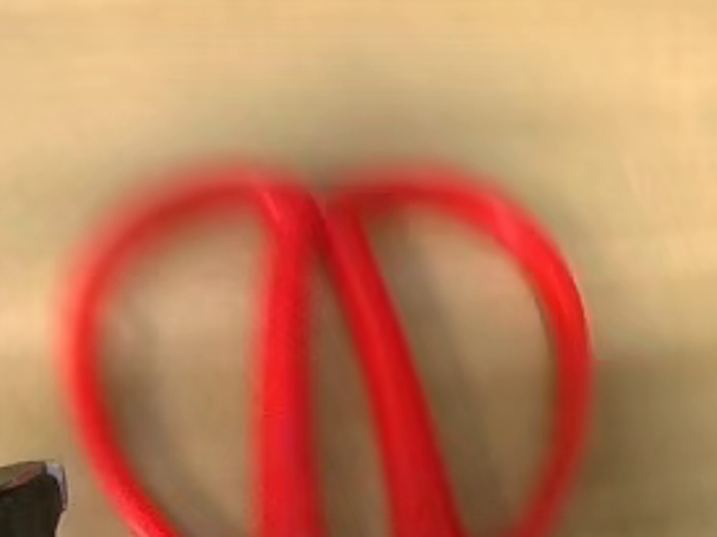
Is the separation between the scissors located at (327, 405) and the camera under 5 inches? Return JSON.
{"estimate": false}

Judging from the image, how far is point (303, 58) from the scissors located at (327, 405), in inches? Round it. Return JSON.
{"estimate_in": 3}

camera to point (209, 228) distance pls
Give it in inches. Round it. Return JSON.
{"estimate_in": 7}

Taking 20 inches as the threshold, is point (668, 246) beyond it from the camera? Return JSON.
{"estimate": false}

